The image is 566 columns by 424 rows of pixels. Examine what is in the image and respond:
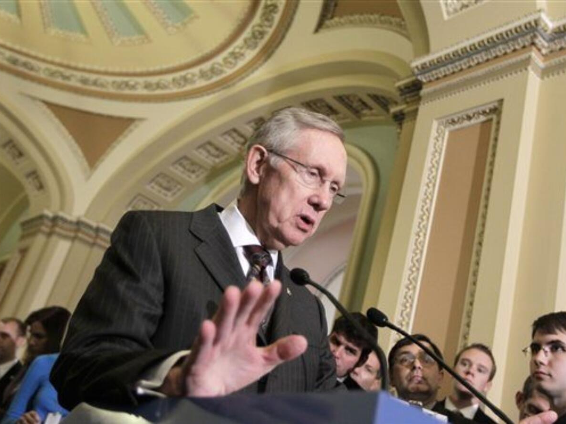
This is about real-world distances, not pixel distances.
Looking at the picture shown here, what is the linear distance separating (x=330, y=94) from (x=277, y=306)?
615cm

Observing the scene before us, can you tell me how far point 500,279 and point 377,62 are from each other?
11.4 ft

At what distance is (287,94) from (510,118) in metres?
3.86

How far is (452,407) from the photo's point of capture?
111 inches

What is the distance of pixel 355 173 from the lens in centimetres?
821

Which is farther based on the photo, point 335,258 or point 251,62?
point 335,258

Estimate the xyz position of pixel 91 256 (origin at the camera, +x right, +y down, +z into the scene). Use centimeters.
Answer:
(-270, 62, 918)

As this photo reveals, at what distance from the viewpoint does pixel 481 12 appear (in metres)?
4.69

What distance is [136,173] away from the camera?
9169mm

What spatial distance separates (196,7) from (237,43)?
0.79 m

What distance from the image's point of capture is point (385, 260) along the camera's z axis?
456cm

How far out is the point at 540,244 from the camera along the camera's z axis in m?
3.71

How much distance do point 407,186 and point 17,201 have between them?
955 cm

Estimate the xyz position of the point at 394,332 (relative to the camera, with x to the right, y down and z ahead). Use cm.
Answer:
(65, 71, 382)

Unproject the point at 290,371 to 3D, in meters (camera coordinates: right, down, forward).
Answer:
(0.02, 0.33, 1.34)

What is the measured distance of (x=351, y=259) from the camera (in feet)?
22.2

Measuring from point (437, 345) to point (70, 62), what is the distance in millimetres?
7360

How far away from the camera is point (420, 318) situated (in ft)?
12.9

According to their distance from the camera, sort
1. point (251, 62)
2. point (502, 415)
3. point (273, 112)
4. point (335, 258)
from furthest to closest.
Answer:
1. point (335, 258)
2. point (251, 62)
3. point (273, 112)
4. point (502, 415)

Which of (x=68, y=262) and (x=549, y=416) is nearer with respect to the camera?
(x=549, y=416)

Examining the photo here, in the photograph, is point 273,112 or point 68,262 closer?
point 273,112

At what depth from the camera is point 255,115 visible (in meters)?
8.12

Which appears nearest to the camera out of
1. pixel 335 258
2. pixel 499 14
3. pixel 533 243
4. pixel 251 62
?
pixel 533 243
